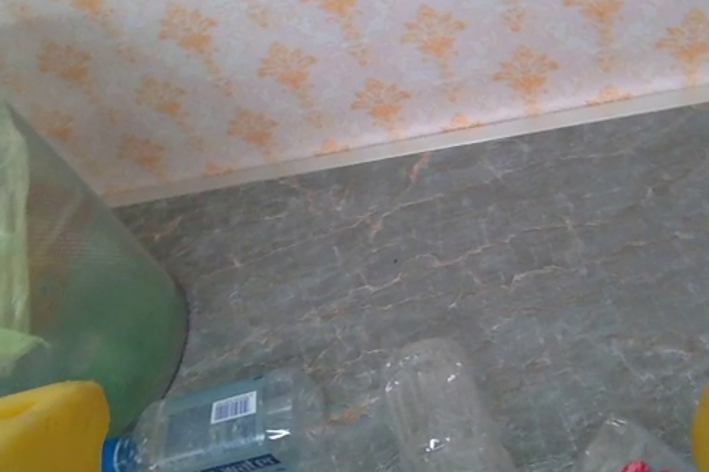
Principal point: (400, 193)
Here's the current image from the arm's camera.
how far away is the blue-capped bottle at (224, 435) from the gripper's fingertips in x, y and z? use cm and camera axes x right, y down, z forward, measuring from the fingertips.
-11.4, 12.0, 27.9

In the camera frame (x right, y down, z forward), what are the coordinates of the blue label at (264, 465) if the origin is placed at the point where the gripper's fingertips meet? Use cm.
-8.9, 14.2, 28.4

